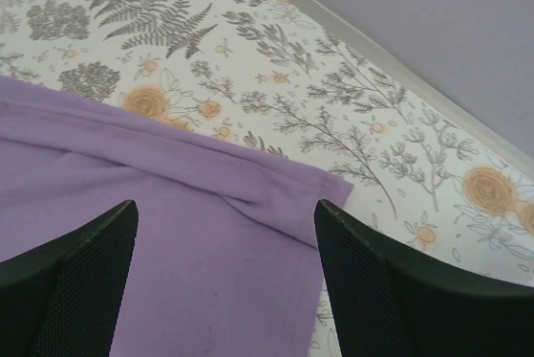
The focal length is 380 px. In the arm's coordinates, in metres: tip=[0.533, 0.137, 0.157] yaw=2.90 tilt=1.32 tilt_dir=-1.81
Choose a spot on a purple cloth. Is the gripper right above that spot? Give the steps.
Purple cloth: at (25, 161)
Going straight down, the gripper lands at: (230, 267)
Offset right in the image ≈ -0.171 m
Offset up in the image ≈ 0.085 m
Image right, in the arm's axes = (cos(yaw), sin(yaw)) = (cos(2.90), sin(2.90)) = (-0.971, 0.239)
Image up, in the arm's axes = (-sin(yaw), cos(yaw)) = (-0.239, -0.971)
Move = offset right · image right + offset up · image up = -0.171 · (-0.971, 0.239) + 0.085 · (-0.239, -0.971) = (0.146, -0.123) m
New position = tip + move = (0.533, 0.137) + (0.146, -0.123) = (0.679, 0.014) m
Length of the move = √(0.146² + (-0.123)²) = 0.191 m
Lined up (within 0.02 m)? 0.191 ≥ 0.02, so no
